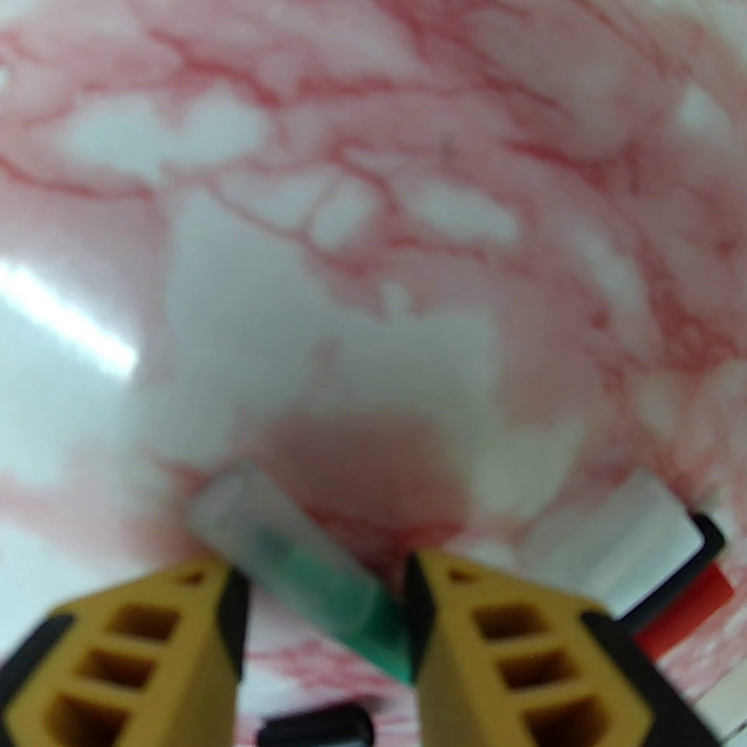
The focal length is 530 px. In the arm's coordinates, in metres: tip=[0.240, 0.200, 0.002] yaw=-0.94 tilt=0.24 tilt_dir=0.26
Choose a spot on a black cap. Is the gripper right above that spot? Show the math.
Black cap: pixel (315, 729)
Where the gripper would land: (340, 580)
Error right in the image ~ -0.007 m
Error up in the image ~ -0.063 m
Image right, in the arm's axes = (cos(yaw), sin(yaw)) = (cos(-0.94), sin(-0.94)) = (0.590, -0.808)
Image up, in the arm's axes = (-sin(yaw), cos(yaw)) = (0.808, 0.590)
Move = error right * image right + error up * image up = -0.007 * (0.590, -0.808) + (-0.063) * (0.808, 0.590) = (-0.055, -0.032) m
New position = tip + move = (0.240, 0.200) + (-0.055, -0.032) = (0.185, 0.168) m
Distance to move = sqrt((-0.055)**2 + (-0.032)**2) = 0.064 m
Lined up (within 0.02 m)? 0.064 >= 0.02, so no
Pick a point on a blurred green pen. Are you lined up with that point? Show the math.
Blurred green pen: pixel (295, 562)
Where the gripper would land: (340, 580)
Error right in the image ~ -0.009 m
Error up in the image ~ 0.010 m
Image right, in the arm's axes = (cos(yaw), sin(yaw)) = (cos(-0.94), sin(-0.94)) = (0.590, -0.808)
Image up, in the arm's axes = (-sin(yaw), cos(yaw)) = (0.808, 0.590)
Move = error right * image right + error up * image up = -0.009 * (0.590, -0.808) + 0.010 * (0.808, 0.590) = (0.003, 0.013) m
New position = tip + move = (0.240, 0.200) + (0.003, 0.013) = (0.243, 0.213) m
Distance to move = sqrt(0.003**2 + 0.013**2) = 0.013 m
Lined up (within 0.02 m)? 0.013 < 0.02, so yes
